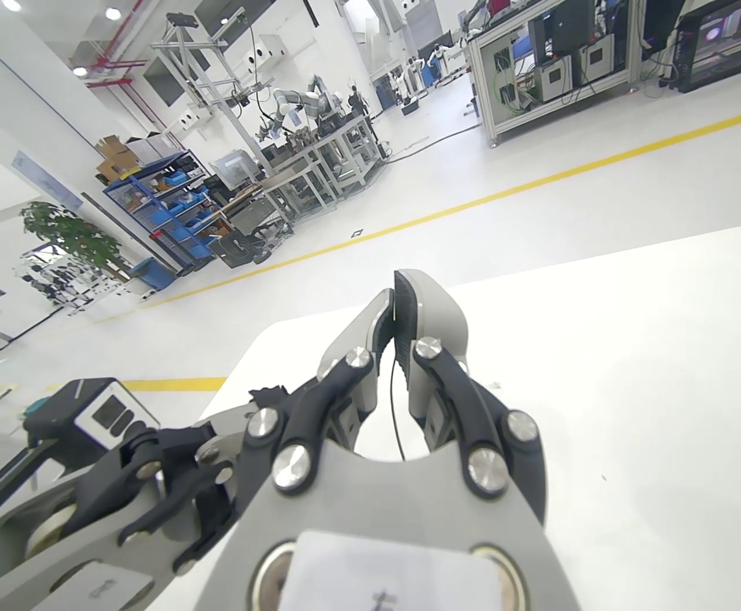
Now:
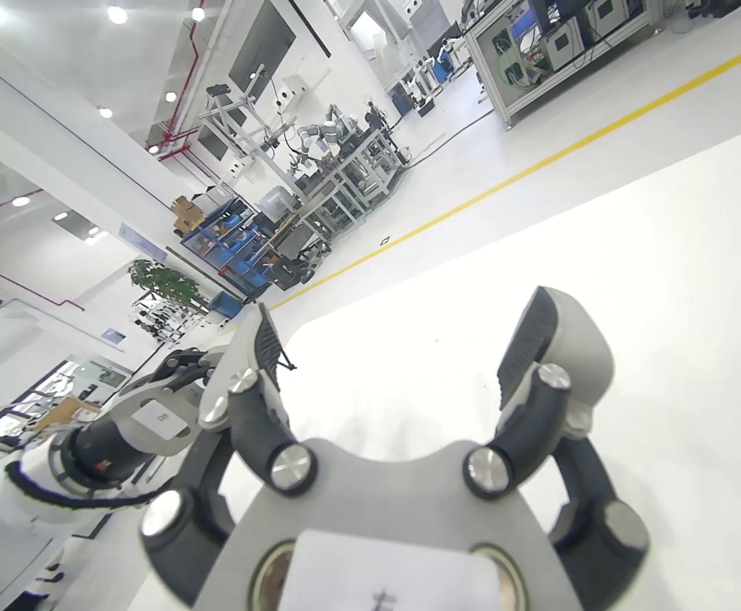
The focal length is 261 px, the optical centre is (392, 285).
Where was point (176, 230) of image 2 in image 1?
[99, 175]
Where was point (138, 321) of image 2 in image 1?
[27, 277]
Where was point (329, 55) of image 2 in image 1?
[316, 25]
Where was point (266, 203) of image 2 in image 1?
[222, 166]
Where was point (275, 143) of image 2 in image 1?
[245, 101]
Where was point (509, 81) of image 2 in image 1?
[502, 100]
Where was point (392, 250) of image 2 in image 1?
[363, 244]
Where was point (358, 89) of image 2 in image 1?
[343, 69]
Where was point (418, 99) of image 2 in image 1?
[403, 97]
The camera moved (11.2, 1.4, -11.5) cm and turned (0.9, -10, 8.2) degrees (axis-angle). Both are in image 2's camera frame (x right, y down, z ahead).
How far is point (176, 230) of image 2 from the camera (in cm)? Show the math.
Same point in image 1: (99, 175)
Lens distortion: small
With the camera's turn undone = (99, 175) rotated by (-0.9, 10, -8.2) degrees = (177, 229)
Disparity in x = 177 - 176 = 1 px, too small to triangulate
Estimated depth ~ 468.9 cm
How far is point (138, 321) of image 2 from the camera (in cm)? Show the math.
Same point in image 1: (27, 277)
Lens distortion: too large to triangulate
Estimated depth ~ 568.1 cm
